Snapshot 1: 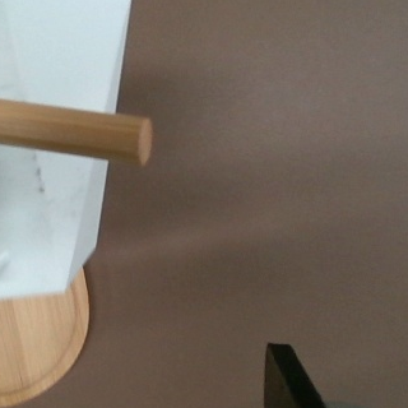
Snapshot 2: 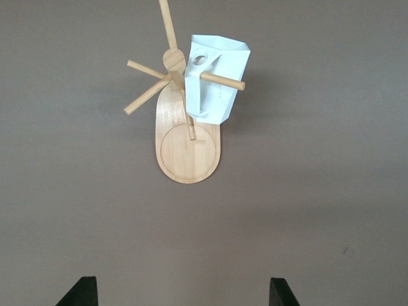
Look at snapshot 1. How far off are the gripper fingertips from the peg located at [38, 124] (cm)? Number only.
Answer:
9.9
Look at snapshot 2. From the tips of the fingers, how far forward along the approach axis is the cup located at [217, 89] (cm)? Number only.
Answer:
23.5
